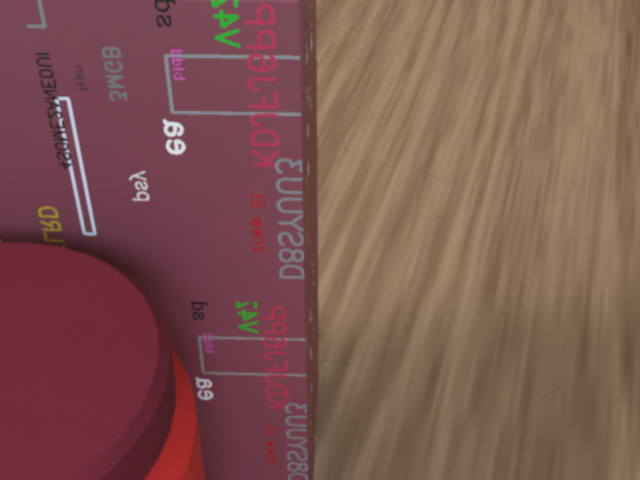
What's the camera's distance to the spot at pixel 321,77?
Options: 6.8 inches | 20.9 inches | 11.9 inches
20.9 inches
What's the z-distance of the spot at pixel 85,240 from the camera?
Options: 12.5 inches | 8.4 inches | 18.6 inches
8.4 inches
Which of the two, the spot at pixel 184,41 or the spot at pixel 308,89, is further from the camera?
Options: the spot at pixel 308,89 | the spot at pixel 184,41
the spot at pixel 308,89
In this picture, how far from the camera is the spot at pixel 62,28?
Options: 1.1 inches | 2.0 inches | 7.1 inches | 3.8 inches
7.1 inches
